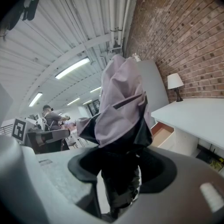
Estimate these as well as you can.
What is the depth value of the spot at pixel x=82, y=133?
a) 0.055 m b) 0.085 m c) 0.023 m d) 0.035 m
b) 0.085 m

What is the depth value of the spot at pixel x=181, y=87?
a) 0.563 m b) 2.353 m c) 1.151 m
a) 0.563 m

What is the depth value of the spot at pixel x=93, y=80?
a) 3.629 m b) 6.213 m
a) 3.629 m

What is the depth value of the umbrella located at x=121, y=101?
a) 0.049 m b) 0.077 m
b) 0.077 m

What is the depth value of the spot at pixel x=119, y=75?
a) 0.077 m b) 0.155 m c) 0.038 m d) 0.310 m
a) 0.077 m

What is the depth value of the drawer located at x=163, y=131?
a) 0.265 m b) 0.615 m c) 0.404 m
b) 0.615 m

